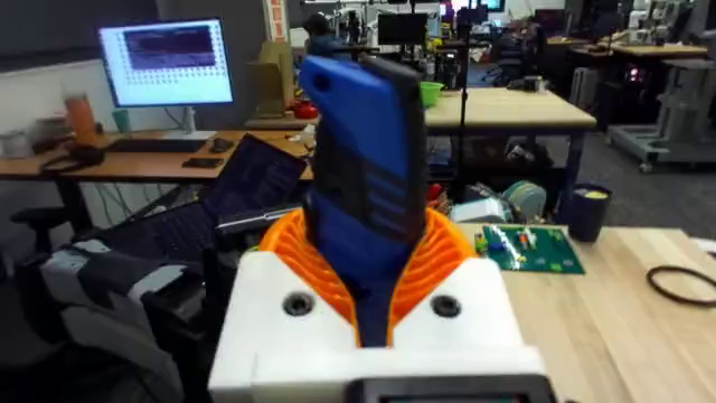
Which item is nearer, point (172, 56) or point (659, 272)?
point (659, 272)

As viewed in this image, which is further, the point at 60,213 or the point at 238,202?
the point at 60,213

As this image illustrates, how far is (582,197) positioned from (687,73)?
3.37 metres

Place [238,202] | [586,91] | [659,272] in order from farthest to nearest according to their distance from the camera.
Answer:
[586,91] > [238,202] > [659,272]

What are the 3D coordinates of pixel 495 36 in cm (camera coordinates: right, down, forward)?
(175.3, -211.8, 542.9)

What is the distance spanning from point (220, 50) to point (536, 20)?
500.6cm

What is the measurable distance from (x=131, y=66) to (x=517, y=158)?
217.1cm

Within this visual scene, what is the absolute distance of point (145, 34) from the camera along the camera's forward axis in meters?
1.67

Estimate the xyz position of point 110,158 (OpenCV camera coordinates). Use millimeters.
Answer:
(-1085, -161, 1755)

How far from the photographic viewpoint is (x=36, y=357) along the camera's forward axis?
1.18 metres

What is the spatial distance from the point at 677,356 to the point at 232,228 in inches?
23.62

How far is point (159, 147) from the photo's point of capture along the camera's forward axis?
6.098 feet

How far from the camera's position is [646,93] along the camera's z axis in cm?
407.2

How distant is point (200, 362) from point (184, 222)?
2.242ft

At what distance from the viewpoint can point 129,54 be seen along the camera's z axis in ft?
5.66

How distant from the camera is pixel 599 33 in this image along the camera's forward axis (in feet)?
16.06

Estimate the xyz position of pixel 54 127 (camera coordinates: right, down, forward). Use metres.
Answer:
(-1.453, -0.324, 1.923)

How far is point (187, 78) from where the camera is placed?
1.73 meters

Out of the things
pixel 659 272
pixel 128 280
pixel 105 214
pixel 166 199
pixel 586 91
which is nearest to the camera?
pixel 128 280

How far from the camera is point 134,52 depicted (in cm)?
171.6

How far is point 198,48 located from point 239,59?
2.634ft

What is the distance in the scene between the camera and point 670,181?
121.90 inches

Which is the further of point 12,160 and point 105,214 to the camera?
point 105,214
